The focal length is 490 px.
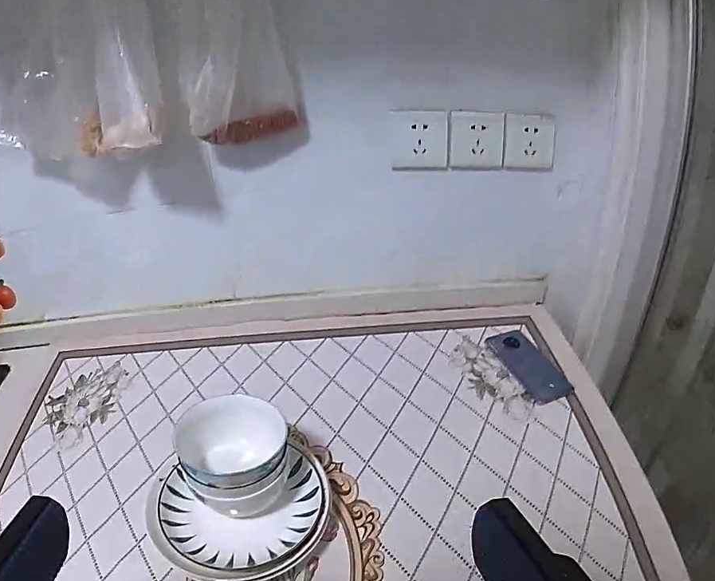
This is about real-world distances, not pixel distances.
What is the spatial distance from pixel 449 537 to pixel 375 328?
387 mm

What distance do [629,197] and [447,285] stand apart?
345 millimetres

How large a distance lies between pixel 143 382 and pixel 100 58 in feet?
1.57

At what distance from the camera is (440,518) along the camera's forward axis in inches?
19.57

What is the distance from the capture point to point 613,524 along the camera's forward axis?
474 mm

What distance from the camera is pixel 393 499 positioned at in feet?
1.71

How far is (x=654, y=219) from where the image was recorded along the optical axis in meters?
0.62

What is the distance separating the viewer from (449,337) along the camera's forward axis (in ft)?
2.55

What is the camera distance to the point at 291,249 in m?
0.77

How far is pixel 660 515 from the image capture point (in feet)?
1.57

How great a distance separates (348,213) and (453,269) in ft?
0.67

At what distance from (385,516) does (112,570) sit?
310 millimetres

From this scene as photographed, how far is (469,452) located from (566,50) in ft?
1.93

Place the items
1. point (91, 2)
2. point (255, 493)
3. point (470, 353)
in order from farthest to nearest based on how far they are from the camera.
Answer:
point (470, 353) → point (91, 2) → point (255, 493)

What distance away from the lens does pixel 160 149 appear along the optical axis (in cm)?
65.0

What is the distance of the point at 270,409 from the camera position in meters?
0.49

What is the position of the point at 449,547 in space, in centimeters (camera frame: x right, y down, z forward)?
(10.6, 26.4, 46.5)

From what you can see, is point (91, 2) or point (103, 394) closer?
point (91, 2)

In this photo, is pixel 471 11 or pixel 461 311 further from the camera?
pixel 461 311

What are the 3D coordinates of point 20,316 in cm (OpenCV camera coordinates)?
(-62.0, 3.1, 76.0)

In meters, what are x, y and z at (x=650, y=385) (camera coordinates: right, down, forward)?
(0.475, 0.129, 0.676)

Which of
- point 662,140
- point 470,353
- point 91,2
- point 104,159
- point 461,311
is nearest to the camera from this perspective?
point 91,2

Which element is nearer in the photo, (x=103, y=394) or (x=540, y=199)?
(x=103, y=394)
